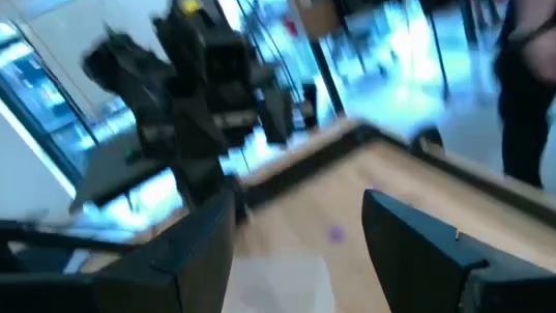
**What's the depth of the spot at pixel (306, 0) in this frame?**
From where the picture was taken, the spot at pixel (306, 0) is about 213.4 cm away.

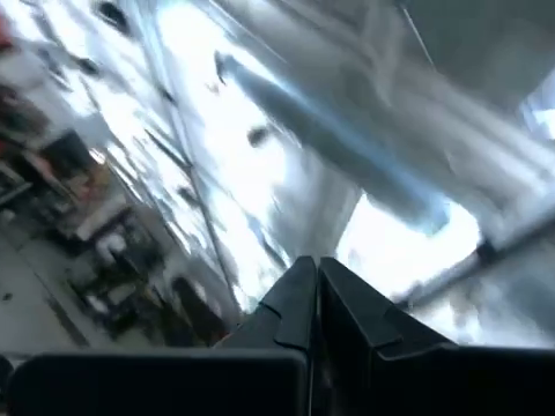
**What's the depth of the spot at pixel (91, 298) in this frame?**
From where the picture was taken, the spot at pixel (91, 298) is about 399.7 cm away.

